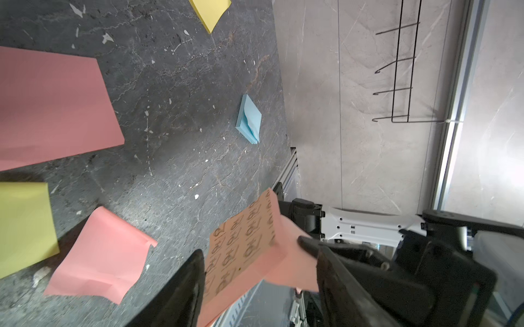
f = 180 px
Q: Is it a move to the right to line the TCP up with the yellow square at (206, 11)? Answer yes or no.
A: No
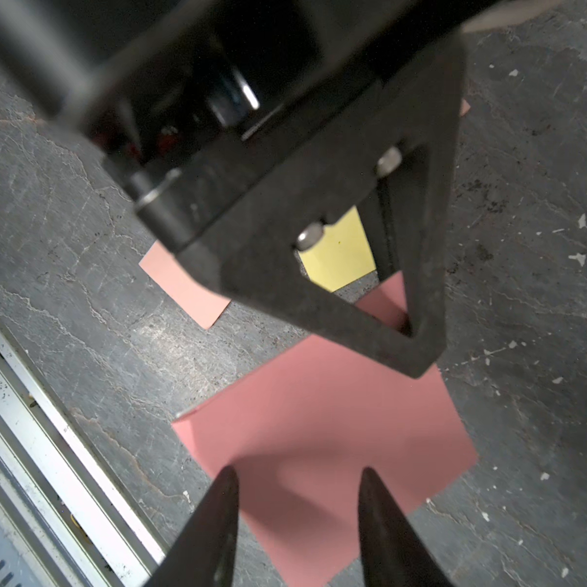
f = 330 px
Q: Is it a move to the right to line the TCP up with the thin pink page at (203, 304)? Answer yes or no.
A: No
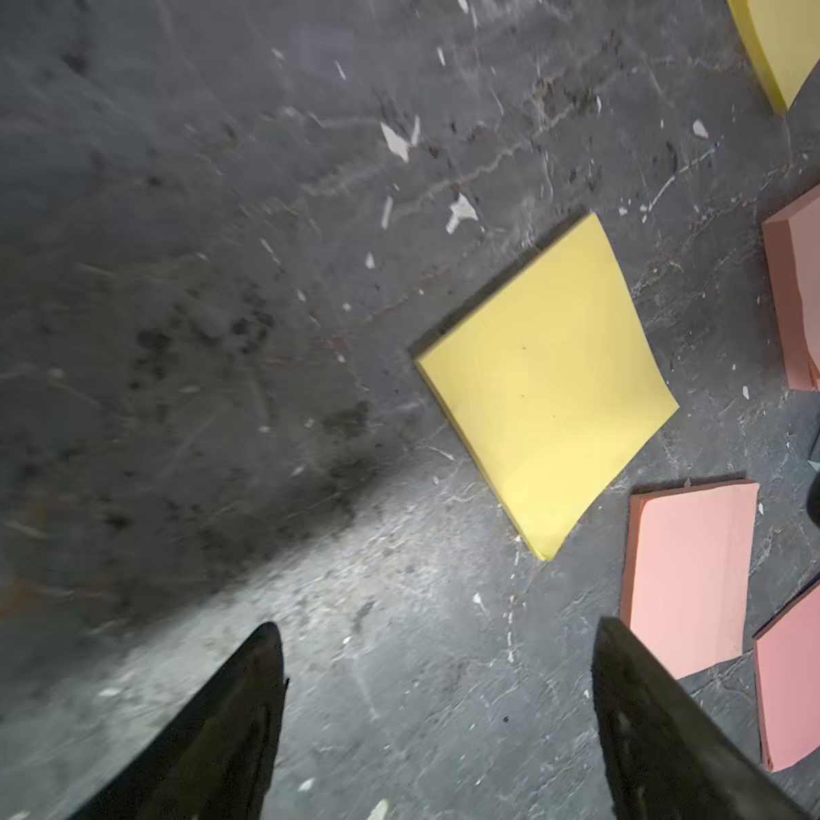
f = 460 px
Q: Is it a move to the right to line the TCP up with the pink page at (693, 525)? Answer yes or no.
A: Yes
